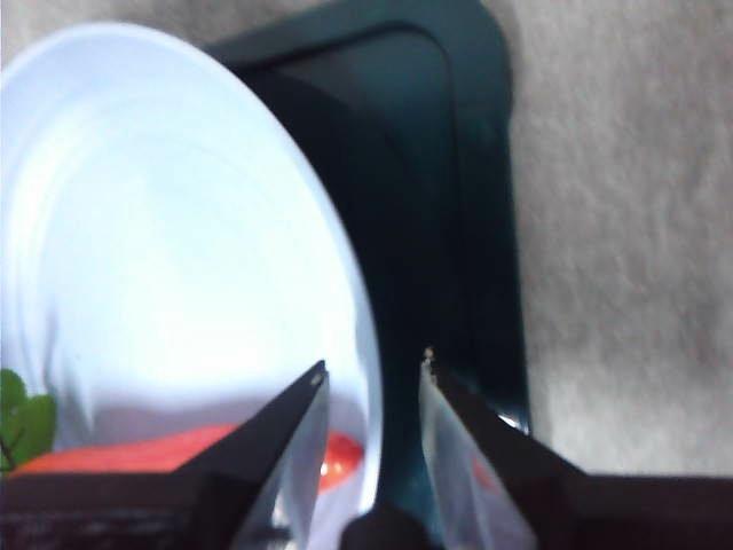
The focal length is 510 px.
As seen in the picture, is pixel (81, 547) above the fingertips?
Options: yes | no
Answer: no
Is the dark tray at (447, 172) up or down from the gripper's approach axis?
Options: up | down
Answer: up
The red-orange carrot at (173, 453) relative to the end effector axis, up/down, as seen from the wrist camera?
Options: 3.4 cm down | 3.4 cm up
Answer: 3.4 cm down
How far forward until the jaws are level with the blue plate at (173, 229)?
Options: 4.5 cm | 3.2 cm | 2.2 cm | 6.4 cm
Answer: 6.4 cm
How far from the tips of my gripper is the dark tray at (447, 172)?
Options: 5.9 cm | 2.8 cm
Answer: 5.9 cm
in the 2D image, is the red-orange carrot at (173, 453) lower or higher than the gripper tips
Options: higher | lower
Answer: lower
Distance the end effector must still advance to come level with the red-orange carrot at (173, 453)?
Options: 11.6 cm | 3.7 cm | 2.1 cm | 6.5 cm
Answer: 2.1 cm
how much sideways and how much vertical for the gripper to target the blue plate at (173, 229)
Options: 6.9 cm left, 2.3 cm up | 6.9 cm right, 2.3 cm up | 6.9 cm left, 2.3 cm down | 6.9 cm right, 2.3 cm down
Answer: 6.9 cm left, 2.3 cm up
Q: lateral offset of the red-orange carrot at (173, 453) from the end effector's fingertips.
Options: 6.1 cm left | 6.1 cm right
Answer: 6.1 cm left
